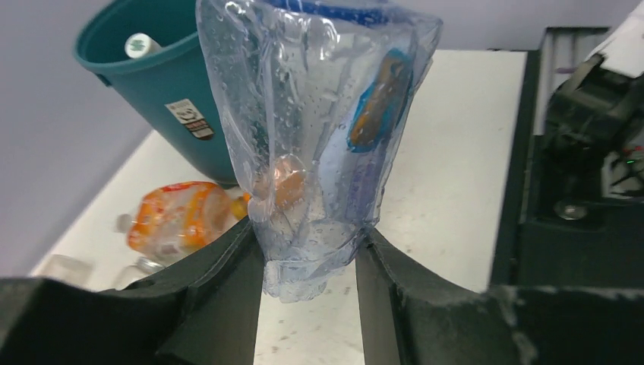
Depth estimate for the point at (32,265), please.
~58 centimeters

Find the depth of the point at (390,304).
~7 centimeters

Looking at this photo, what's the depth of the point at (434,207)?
~46 centimeters

